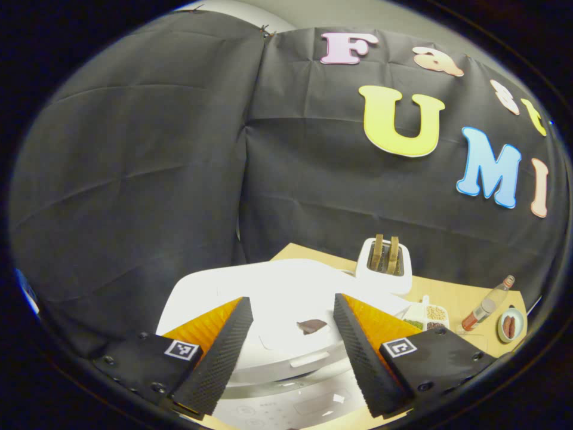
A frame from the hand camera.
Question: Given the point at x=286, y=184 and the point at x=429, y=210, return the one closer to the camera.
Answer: the point at x=429, y=210

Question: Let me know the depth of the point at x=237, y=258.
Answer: 1030 mm

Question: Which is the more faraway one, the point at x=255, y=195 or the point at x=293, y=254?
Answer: the point at x=255, y=195

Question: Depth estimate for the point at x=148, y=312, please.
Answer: 602 mm

